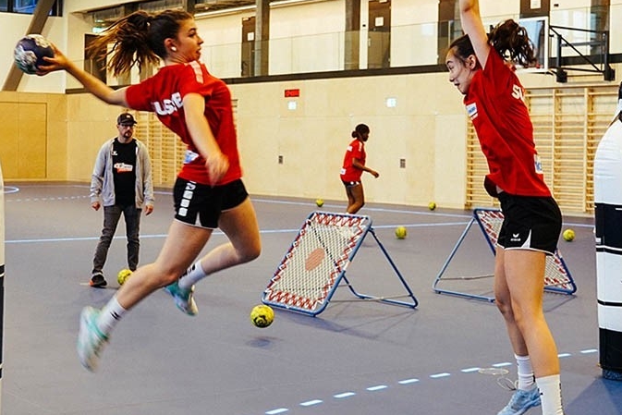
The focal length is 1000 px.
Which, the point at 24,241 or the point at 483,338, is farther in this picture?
the point at 24,241

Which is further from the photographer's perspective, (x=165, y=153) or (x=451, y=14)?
(x=165, y=153)

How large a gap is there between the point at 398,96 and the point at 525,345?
68.4 feet

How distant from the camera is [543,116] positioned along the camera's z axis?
23.1m

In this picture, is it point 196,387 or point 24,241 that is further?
point 24,241

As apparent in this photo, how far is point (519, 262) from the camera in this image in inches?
191

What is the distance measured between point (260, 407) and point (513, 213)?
2.03 meters

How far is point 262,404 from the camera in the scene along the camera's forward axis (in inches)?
238

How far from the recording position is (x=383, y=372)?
6999mm

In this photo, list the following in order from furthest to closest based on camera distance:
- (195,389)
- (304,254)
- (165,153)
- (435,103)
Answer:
(165,153) → (435,103) → (304,254) → (195,389)

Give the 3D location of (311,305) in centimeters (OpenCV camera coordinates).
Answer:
(0, 92, 944)

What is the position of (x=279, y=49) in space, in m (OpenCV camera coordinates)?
(-0.93, -4.68, 29.55)

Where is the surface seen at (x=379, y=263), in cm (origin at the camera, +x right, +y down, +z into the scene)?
(90, 74, 1324)

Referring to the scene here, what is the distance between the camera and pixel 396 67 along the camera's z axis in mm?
25968

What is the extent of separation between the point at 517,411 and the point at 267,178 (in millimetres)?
24662

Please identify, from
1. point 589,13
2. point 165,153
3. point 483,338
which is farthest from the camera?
point 165,153

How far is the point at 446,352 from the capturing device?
25.4ft

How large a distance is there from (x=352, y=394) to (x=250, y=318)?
2.87m

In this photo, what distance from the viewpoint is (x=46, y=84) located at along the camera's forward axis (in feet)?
126

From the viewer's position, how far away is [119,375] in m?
6.71

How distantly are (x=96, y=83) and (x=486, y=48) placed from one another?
2.00m

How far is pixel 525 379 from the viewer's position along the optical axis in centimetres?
541

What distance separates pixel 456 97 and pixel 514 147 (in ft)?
66.4
